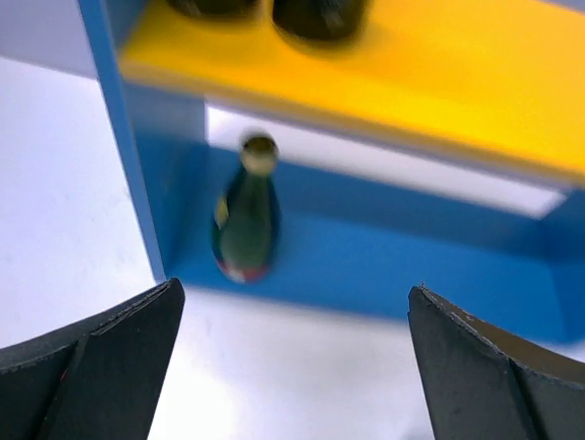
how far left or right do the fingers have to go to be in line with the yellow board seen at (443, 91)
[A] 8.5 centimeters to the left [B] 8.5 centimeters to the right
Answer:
[B] 8.5 centimeters to the right
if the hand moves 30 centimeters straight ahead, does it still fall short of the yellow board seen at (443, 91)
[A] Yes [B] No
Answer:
[B] No
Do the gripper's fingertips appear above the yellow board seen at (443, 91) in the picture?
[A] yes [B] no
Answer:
[B] no
